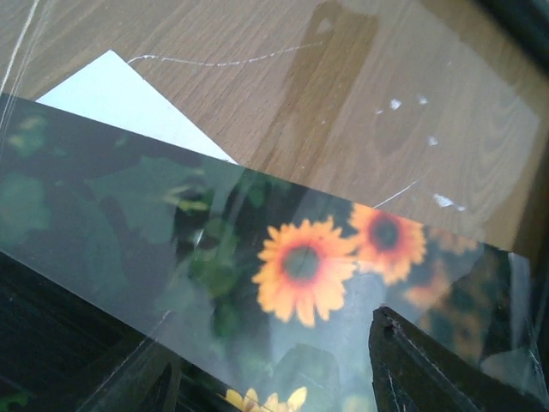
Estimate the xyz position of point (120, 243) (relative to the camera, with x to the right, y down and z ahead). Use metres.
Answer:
(-0.058, 0.013, 0.127)

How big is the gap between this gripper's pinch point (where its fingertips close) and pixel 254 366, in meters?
0.049

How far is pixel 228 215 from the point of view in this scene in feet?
0.473

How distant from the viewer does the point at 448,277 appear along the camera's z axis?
0.179m

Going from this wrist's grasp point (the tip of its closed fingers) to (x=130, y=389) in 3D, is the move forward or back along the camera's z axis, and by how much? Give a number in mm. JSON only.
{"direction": "back", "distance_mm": 30}

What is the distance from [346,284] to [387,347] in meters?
0.075

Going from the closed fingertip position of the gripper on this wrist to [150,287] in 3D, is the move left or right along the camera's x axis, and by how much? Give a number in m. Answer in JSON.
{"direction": "left", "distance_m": 0.047}

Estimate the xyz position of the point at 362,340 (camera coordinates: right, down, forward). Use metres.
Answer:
(0.041, 0.060, 0.153)

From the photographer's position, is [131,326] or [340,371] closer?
[131,326]

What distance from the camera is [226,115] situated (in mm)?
155

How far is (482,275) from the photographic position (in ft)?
0.617

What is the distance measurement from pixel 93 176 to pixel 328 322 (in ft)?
0.378

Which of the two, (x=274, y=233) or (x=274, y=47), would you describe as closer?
(x=274, y=233)

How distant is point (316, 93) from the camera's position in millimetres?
176

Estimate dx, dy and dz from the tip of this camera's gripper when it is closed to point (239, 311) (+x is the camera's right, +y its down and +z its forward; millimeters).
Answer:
(-14, 7, 42)

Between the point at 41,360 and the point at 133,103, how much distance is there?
0.101 meters

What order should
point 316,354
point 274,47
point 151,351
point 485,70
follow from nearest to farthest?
point 151,351 < point 316,354 < point 274,47 < point 485,70

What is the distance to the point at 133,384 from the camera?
0.066 m

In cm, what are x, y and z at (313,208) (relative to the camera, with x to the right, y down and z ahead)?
(1.9, -0.1, 16.0)

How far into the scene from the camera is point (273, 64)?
0.170m

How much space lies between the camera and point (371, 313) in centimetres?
15.8

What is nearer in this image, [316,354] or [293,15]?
[316,354]

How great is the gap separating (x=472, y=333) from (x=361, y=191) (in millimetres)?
96

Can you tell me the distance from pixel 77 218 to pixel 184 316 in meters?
0.054

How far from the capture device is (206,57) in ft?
0.518

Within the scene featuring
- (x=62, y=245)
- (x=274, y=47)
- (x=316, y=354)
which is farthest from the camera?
(x=274, y=47)

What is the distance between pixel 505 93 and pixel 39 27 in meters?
0.277
